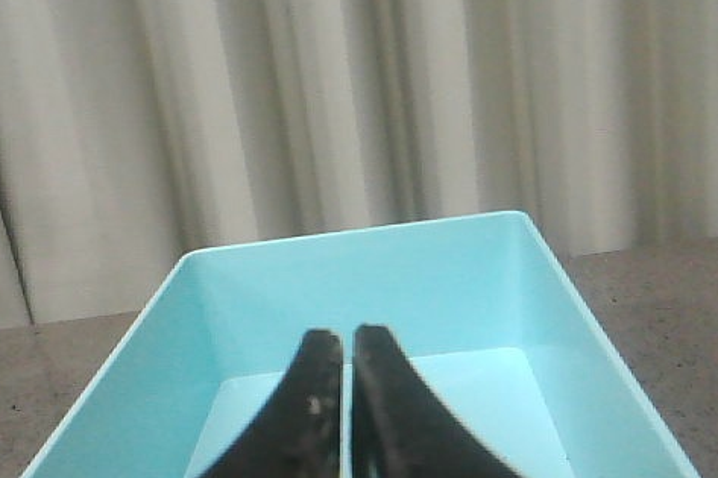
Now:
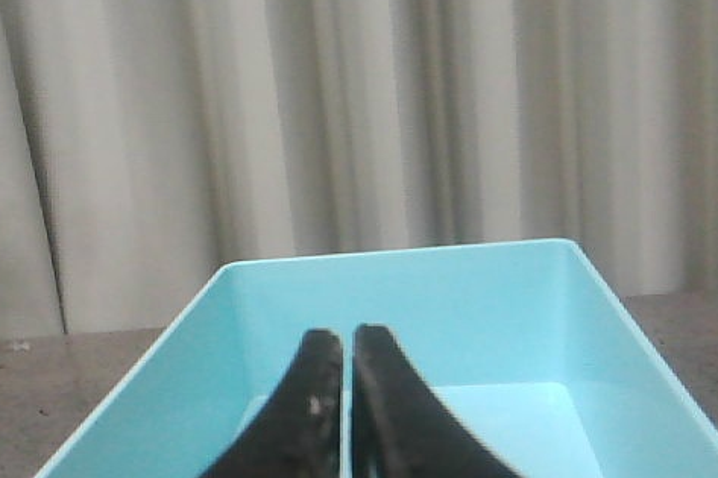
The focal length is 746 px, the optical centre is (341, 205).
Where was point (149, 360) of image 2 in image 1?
[116, 363]
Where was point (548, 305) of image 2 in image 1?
[505, 275]
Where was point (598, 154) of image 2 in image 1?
[550, 118]
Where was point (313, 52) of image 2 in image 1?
[264, 29]
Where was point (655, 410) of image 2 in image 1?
[602, 382]
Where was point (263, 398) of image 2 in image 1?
[233, 380]
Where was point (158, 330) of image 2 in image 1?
[126, 317]
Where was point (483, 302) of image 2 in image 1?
[442, 276]
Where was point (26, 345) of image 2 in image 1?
out of view
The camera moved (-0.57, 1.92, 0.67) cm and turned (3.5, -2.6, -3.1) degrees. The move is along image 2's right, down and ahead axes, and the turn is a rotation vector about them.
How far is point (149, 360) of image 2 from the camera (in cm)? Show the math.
Same point in image 1: (116, 363)
Lens distortion: small
With the camera's turn undone = (116, 363) rotated by (-3.5, 2.6, 3.1) degrees = (140, 397)
Shift in y = 397 − 360 = 37 px
Pixels from centre = 397 − 205 = 192 px
Depth = (focal length × move down − pixels from centre × move ahead) ÷ shift = (746 × 1.92 − 192 × 0.67) ÷ 37 = (1432.32 − 128.64) ÷ 37 = 1303.68 ÷ 37 = 35.2 cm
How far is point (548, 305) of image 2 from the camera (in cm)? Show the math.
Same point in image 1: (505, 275)
Lens distortion: small
With the camera's turn undone = (505, 275) rotated by (-3.5, 2.6, 3.1) degrees = (537, 332)
Shift in y = 332 − 305 = 27 px
Pixels from centre = 332 − 205 = 127 px
Depth = (focal length × move down − pixels from centre × move ahead) ÷ shift = (746 × 1.92 − 127 × 0.67) ÷ 27 = (1432.32 − 85.09) ÷ 27 = 1347.23 ÷ 27 = 49.9 cm
